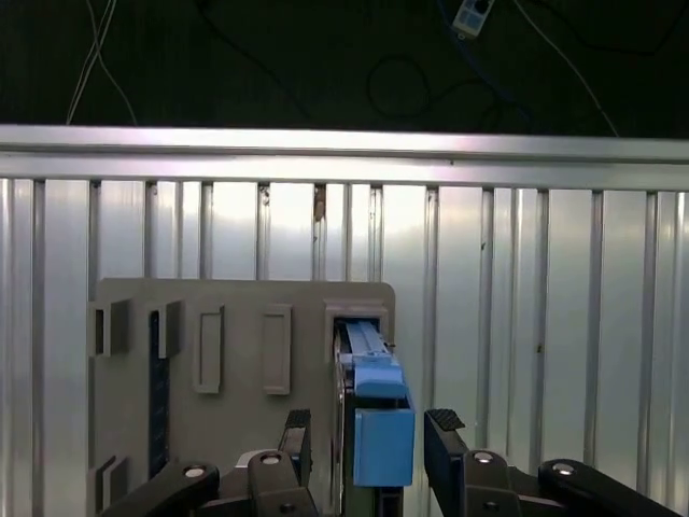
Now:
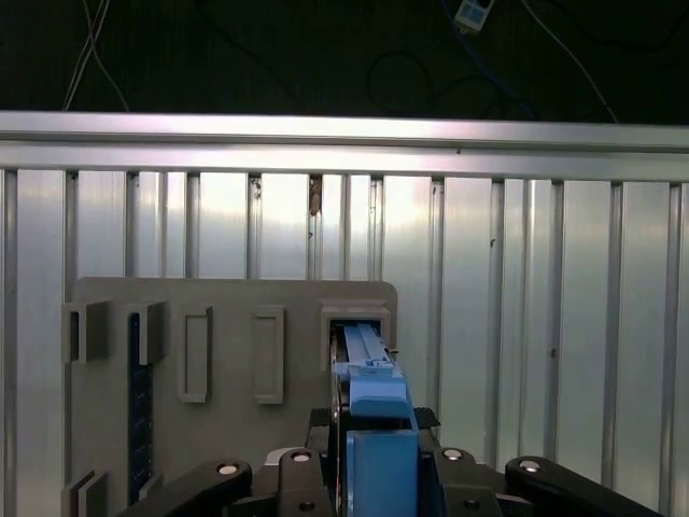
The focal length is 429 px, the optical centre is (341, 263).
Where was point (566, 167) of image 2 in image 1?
[553, 177]
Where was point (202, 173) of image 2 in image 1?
[215, 183]
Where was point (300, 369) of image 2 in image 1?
[306, 363]
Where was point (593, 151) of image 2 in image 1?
[576, 162]
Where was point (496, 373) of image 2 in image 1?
[487, 367]
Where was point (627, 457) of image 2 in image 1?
[607, 444]
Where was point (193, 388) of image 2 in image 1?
[207, 379]
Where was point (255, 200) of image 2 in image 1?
[264, 207]
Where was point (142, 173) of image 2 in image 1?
[160, 183]
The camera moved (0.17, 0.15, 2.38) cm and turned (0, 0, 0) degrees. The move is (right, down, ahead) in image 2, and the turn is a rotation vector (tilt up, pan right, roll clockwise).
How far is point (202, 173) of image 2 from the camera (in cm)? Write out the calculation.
Same point in image 1: (215, 183)
Lens distortion: small
With the camera's turn undone = (215, 183) rotated by (0, 0, 0) degrees = (215, 183)
Disparity in x = 215 - 202 = 13 px
Pixels from centre = 215 - 341 = -126 px
Depth = (focal length * move right - pixels from centre * move ahead) / disparity = (429 * 0.17 - (-126) * 2.38) / 13 = (72.93 - (-299.88)) / 13 = 372.81 / 13 = 28.7 cm
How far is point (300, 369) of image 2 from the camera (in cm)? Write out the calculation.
Same point in image 1: (306, 363)
Lens distortion: small
With the camera's turn undone = (306, 363) rotated by (0, 0, 0) degrees = (306, 363)
Disparity in x = 306 - 300 = 6 px, too small to triangulate
Estimated depth ~ 27.0 cm
